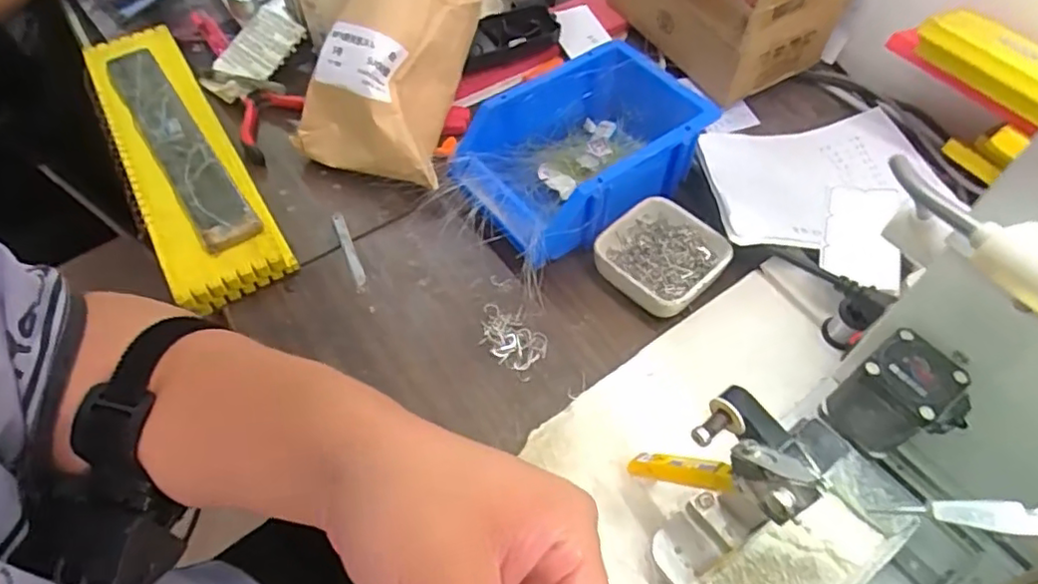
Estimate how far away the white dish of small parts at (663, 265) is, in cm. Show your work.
Edge pixels: (616, 220), (704, 291)
Actual size ≈ 8.6 cm
Size in the image = √((704 − 616)² + (291 − 220)²) = 113 px
Focal length ≈ 630 px
Distance from the camera = focal length × actual size / size in the image = 630 × 8.6 / 113 = 47.9 cm
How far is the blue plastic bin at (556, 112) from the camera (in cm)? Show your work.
Edge pixels: (492, 222), (701, 95)
Actual size ≈ 19.8 cm
Size in the image = √((701 − 492)² + (222 − 95)²) = 245 px
Distance from the camera = focal length × actual size / size in the image = 630 × 19.8 / 245 = 50.9 cm
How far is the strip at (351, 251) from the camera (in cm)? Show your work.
Edge pixels: (335, 213), (364, 289)
Actual size ≈ 6.5 cm
Size in the image = √((364 − 335)² + (289 − 213)²) = 81 px
Distance from the camera = focal length × actual size / size in the image = 630 × 6.5 / 81 = 50.6 cm
